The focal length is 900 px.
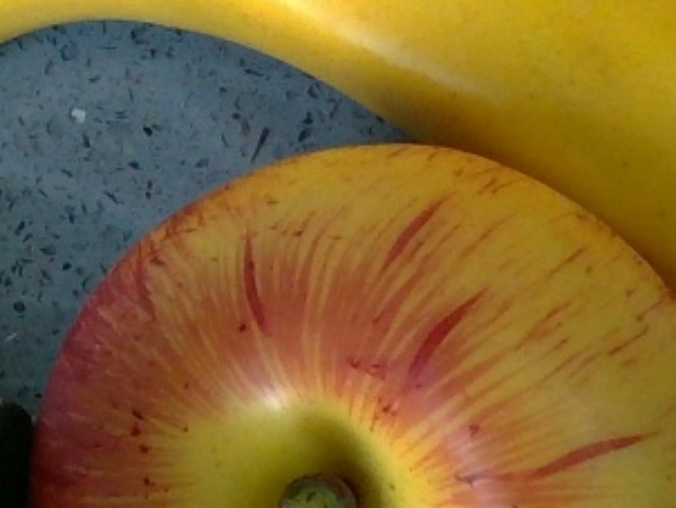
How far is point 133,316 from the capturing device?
82mm

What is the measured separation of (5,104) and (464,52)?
0.302ft

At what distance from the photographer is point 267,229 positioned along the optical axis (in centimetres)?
8.0

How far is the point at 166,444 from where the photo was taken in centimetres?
7.8

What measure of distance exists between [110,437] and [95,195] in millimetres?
82

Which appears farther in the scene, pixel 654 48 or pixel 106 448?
pixel 654 48

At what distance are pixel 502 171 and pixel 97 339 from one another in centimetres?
4.2

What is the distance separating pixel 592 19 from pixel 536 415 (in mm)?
54

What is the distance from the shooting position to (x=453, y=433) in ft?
0.236

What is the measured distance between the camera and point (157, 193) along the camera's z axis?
15.2 cm

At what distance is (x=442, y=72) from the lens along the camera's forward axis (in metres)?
0.110

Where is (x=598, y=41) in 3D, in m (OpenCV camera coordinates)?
(0.030, -0.025, 0.104)

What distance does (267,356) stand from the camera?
0.077 meters

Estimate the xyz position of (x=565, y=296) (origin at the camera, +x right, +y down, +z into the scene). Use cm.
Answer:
(1.9, 0.4, 7.5)

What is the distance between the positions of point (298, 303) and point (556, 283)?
0.022m

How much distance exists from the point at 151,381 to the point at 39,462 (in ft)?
0.051

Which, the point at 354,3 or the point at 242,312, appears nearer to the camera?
the point at 242,312

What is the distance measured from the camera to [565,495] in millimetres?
70

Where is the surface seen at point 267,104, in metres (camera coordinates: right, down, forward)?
(-0.012, -0.025, 0.149)

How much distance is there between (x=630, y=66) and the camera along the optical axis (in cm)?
10.4

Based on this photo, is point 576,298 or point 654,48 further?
point 654,48
